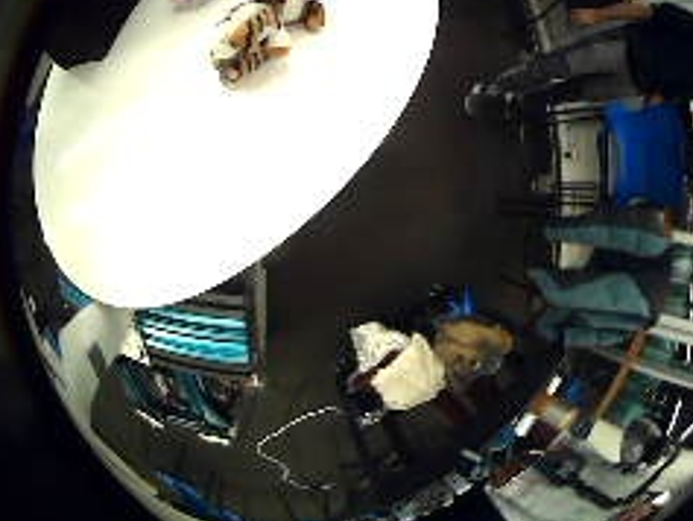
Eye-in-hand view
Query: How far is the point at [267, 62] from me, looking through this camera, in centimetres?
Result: 21.0 centimetres.
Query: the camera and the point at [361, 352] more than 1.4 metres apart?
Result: No.
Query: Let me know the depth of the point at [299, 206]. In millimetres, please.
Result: 277 millimetres.
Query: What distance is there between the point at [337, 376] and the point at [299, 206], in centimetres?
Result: 115.1 centimetres.
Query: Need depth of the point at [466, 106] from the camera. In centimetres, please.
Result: 97.4 centimetres.
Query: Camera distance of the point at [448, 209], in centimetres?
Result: 115.4 centimetres.
